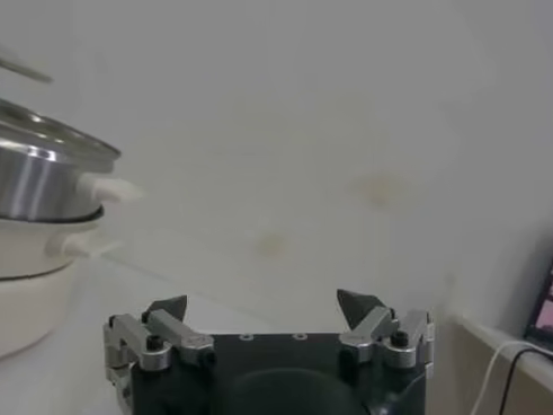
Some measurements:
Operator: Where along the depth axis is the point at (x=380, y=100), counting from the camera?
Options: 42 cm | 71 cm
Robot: 71 cm
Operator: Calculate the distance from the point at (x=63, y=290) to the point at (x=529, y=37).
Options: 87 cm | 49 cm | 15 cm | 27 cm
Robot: 87 cm
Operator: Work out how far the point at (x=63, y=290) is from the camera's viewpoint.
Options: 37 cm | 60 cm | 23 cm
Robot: 37 cm
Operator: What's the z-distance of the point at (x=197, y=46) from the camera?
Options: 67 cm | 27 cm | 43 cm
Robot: 67 cm
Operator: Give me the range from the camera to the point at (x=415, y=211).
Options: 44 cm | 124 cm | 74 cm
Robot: 74 cm
